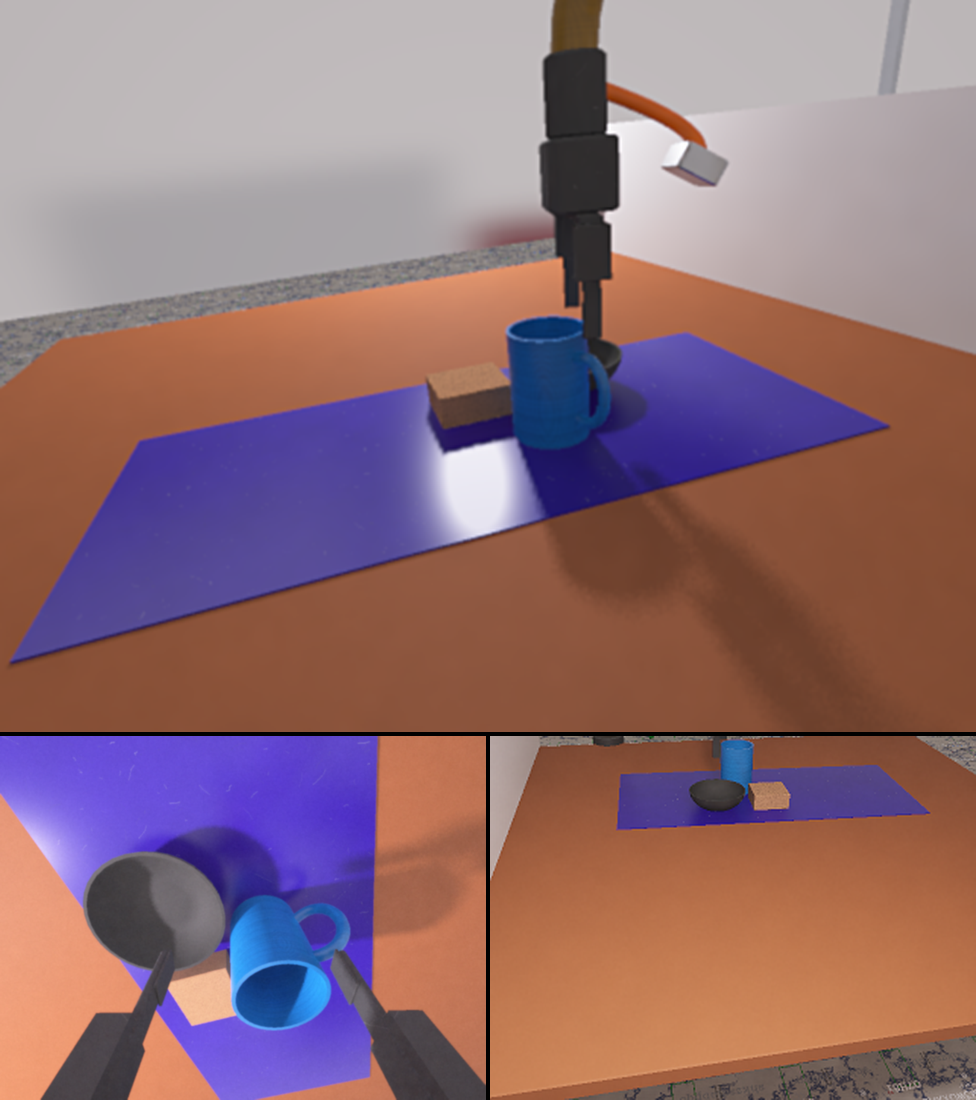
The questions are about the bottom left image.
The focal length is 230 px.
Range to the bowl seen at column 154, row 910 in cm?
Answer: 23.9 cm
How far is the box seen at column 204, row 989 from me, looking through this camera in cm?
Answer: 25.8 cm
Find the depth of the mug seen at column 276, row 943. I need it in cm.
Answer: 16.7 cm
